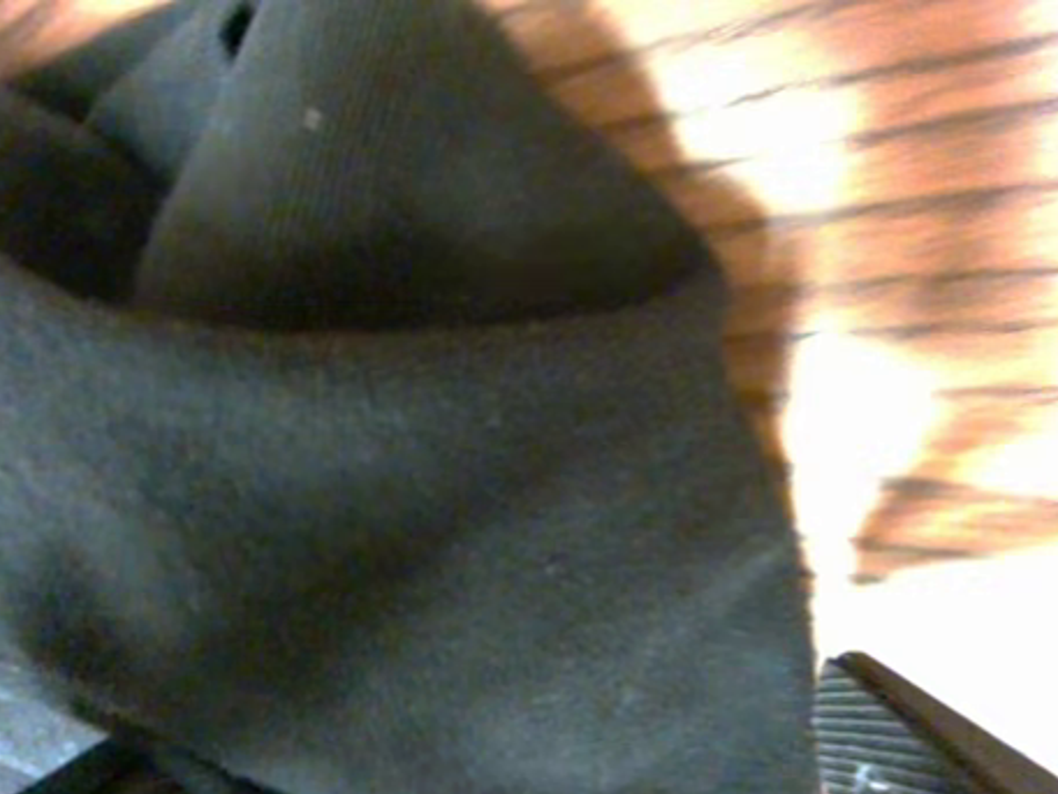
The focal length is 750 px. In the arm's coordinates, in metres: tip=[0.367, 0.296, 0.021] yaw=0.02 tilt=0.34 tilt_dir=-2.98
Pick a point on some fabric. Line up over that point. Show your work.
Fabric: pixel (299, 505)
Going straight down, the gripper lands at: (559, 673)
Offset right in the image ≈ -0.028 m
Offset up in the image ≈ 0.026 m
Image right, in the arm's axes = (cos(yaw), sin(yaw)) = (cos(0.02), sin(0.02)) = (1.000, 0.020)
Image up, in the arm's axes = (-sin(yaw), cos(yaw)) = (-0.020, 1.000)
Move = offset right × image right + offset up × image up = -0.028 × (1.000, 0.020) + 0.026 × (-0.020, 1.000) = (-0.029, 0.025) m
Goal = tip + move = (0.367, 0.296) + (-0.029, 0.025) = (0.338, 0.321) m
Distance to move = √((-0.029)² + 0.025²) = 0.038 m
Lined up to begin with (within 0.02 m)? 0.038 ≥ 0.02, so no
